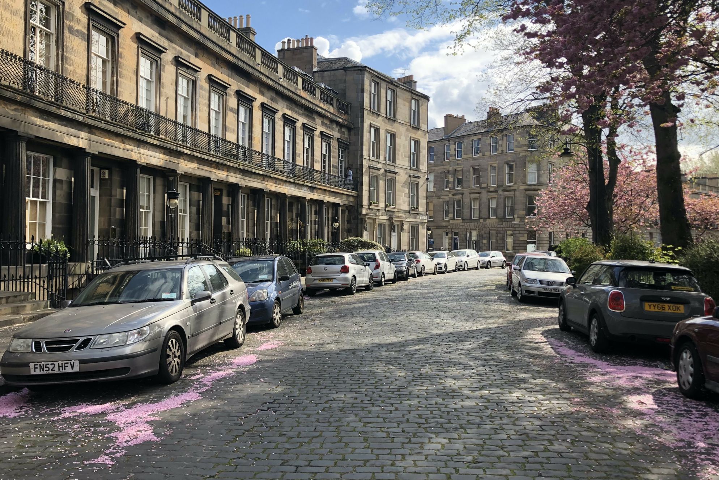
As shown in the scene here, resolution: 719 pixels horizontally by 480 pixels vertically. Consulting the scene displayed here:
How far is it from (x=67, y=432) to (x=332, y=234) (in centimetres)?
3587

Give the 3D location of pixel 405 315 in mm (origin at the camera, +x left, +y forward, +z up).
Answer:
(-1157, 14297, -1916)

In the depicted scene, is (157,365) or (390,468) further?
(157,365)

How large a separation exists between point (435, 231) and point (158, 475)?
72.8 meters

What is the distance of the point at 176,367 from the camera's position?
7203mm

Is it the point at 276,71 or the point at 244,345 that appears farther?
the point at 276,71

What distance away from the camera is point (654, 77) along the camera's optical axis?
11.2m

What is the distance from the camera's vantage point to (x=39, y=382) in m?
6.28

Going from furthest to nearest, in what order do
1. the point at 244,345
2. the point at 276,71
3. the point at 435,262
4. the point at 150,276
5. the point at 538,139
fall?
the point at 435,262 > the point at 276,71 > the point at 538,139 > the point at 244,345 > the point at 150,276

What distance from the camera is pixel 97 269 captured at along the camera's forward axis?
17.0 meters

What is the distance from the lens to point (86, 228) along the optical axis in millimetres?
17406

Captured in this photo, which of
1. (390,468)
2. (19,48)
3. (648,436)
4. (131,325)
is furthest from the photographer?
(19,48)

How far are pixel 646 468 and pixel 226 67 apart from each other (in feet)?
86.2

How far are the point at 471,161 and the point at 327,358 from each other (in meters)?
66.2

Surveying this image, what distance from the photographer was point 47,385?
6410 mm

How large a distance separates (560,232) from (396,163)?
15.6 meters

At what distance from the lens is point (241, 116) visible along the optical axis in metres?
29.0

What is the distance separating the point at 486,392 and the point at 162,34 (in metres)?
20.8

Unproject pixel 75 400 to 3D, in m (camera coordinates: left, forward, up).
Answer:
(3.22, 6.41, -1.82)

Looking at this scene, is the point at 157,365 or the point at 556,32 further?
the point at 556,32

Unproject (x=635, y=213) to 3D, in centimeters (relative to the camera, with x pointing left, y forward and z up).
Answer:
(-1682, 3444, 162)

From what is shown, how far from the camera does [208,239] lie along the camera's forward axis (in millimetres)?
24594

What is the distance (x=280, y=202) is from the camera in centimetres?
3294
